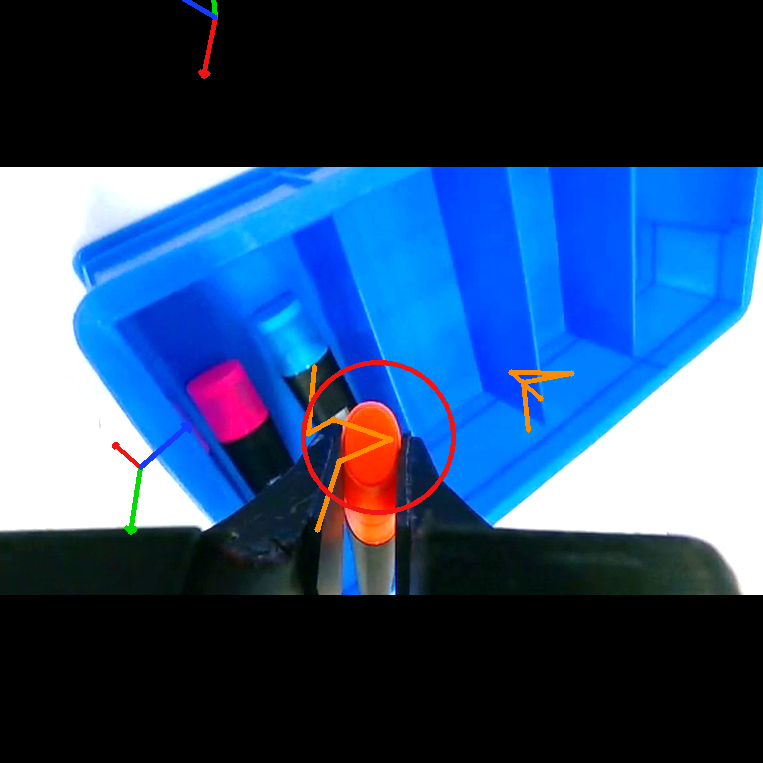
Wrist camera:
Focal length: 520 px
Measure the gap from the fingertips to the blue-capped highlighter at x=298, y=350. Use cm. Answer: 11.0
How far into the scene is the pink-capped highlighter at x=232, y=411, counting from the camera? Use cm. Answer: 23.5
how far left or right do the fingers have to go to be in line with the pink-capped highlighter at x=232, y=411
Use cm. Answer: left: 6.8
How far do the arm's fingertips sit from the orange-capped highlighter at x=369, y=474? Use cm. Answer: 2.2
